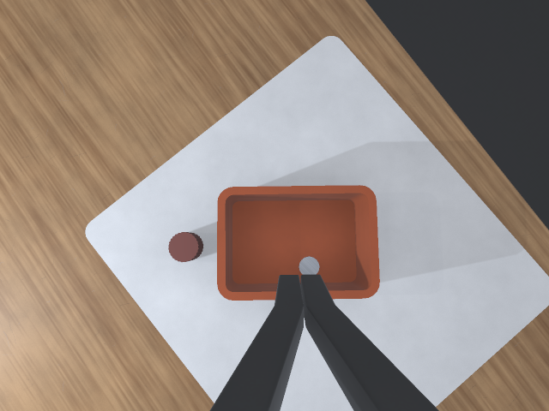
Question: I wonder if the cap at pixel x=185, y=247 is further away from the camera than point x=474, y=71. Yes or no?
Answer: no

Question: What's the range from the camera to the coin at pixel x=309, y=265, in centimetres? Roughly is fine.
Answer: Roughly 37 cm from the viewpoint.

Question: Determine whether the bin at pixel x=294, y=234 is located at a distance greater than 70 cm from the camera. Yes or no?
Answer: no

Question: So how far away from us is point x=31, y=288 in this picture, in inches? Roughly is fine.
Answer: The depth is 14 in.

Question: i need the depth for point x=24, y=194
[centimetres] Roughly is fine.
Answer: Roughly 38 cm.

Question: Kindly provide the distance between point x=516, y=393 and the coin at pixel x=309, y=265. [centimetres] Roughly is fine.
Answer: Around 25 cm, point to point.

